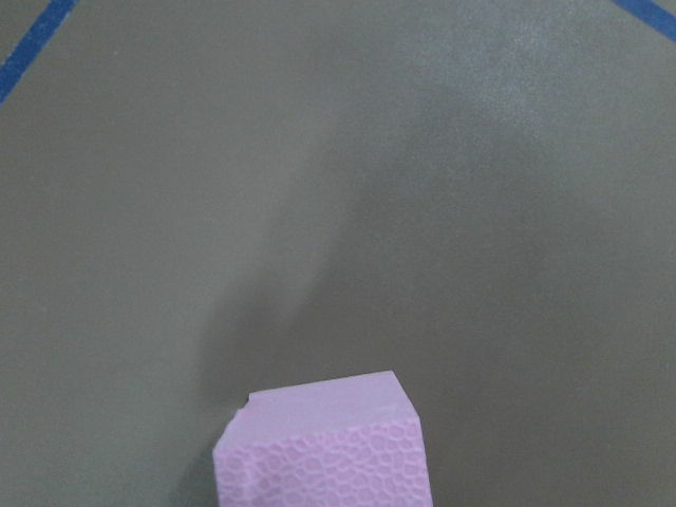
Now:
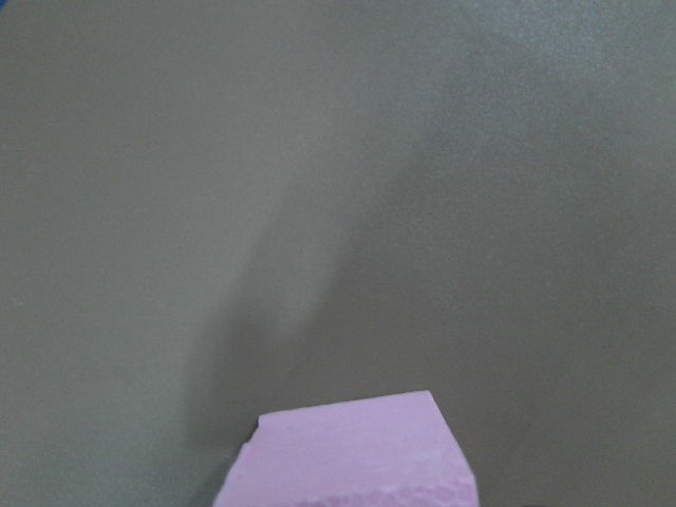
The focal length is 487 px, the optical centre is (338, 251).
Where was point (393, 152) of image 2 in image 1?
[359, 179]
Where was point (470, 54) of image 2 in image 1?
[421, 101]
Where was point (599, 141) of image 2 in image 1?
[525, 170]
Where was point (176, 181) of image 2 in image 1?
[180, 203]
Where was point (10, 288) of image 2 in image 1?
[36, 295]
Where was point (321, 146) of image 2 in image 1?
[300, 174]
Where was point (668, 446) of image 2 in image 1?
[590, 420]
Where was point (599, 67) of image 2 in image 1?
[524, 111]
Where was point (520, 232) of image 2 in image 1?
[464, 244]
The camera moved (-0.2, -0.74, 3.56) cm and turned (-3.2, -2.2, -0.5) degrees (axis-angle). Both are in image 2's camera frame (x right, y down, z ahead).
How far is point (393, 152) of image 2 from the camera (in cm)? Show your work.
Same point in image 1: (359, 179)
Lens distortion: small
With the camera's turn undone = (359, 179) rotated by (3.2, 2.2, 0.5) degrees = (379, 151)
Shift in x = 379 − 393 = -14 px
Pixels from centre = 379 − 338 = 41 px
Depth = (focal length × move right − pixels from centre × move ahead) ÷ shift = (487 × (-0.2) − 41 × 3.56) ÷ (-14) = (-97.4 − 145.96) ÷ (-14) = -243.36 ÷ (-14) = 17.4 cm
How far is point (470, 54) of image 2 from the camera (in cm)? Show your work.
Same point in image 1: (421, 101)
Lens distortion: small
With the camera's turn undone = (421, 101) rotated by (3.2, 2.2, 0.5) degrees = (444, 70)
Shift in x = 444 − 470 = -26 px
Pixels from centre = 444 − 338 = 106 px
Depth = (focal length × move right − pixels from centre × move ahead) ÷ shift = (487 × (-0.2) − 106 × 3.56) ÷ (-26) = (-97.4 − 377.36) ÷ (-26) = -474.76 ÷ (-26) = 18.3 cm
